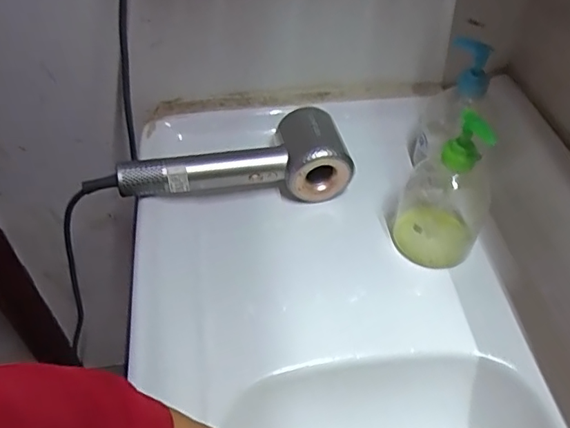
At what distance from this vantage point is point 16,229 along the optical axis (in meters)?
0.85

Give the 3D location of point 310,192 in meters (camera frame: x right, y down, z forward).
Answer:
(0.029, -0.025, 0.614)

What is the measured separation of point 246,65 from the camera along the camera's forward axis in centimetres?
73.3

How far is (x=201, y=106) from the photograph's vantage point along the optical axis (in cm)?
68.9

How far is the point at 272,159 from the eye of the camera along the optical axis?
0.59 meters

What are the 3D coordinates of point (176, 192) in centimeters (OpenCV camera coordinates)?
(-12.0, -2.3, 58.9)

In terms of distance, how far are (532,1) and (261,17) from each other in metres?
0.31

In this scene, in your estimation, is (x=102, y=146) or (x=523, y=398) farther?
(x=102, y=146)

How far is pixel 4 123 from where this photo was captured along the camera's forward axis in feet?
2.27

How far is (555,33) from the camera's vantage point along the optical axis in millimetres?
595

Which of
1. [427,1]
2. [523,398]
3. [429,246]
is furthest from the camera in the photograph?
[427,1]

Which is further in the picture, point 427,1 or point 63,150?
point 63,150

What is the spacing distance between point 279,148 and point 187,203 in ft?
0.40

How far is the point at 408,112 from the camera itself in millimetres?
682

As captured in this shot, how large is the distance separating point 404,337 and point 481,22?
38.0cm

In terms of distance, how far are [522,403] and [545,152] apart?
29.8 cm

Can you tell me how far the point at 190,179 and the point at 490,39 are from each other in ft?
1.30

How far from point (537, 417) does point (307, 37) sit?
505 millimetres

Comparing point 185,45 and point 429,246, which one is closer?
point 429,246

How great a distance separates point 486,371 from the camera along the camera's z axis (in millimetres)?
502

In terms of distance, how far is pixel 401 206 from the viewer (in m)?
0.58

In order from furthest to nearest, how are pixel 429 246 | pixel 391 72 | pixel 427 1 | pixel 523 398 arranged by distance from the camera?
pixel 391 72, pixel 427 1, pixel 429 246, pixel 523 398

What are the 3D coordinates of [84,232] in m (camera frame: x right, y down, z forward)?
(-0.299, 0.028, 0.796)
